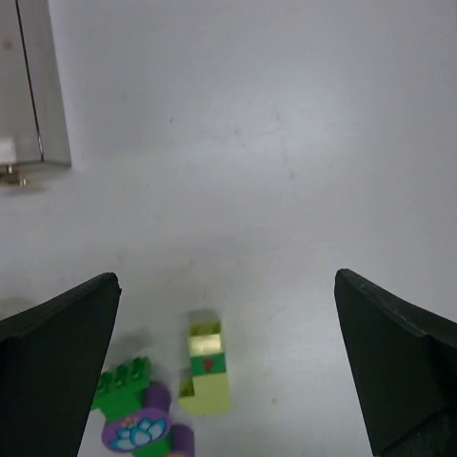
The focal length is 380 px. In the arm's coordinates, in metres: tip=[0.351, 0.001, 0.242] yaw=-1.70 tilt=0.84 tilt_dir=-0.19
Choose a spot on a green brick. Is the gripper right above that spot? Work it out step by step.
Green brick: at (204, 366)
Spot straight below the gripper: (218, 244)
Gap right in the image ≈ -0.014 m
Gap up in the image ≈ -0.111 m
Image right, in the arm's axes = (cos(yaw), sin(yaw)) = (cos(-1.70), sin(-1.70)) = (-0.129, -0.992)
Image up, in the arm's axes = (-sin(yaw), cos(yaw)) = (0.992, -0.129)
Move = gap right × image right + gap up × image up = -0.014 × (-0.129, -0.992) + (-0.111) × (0.992, -0.129) = (-0.108, 0.028) m
Goal = tip + move = (0.351, 0.001) + (-0.108, 0.028) = (0.243, 0.029) m
Length of the move = √((-0.108)² + 0.028²) = 0.112 m
Lined up (within 0.02 m)? 0.112 ≥ 0.02, so no
